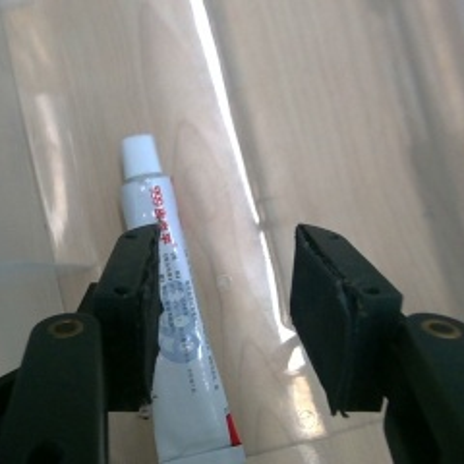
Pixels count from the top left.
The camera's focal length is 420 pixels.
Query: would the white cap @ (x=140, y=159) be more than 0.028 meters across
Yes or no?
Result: No
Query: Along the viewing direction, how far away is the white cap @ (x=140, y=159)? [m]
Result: 0.169 meters
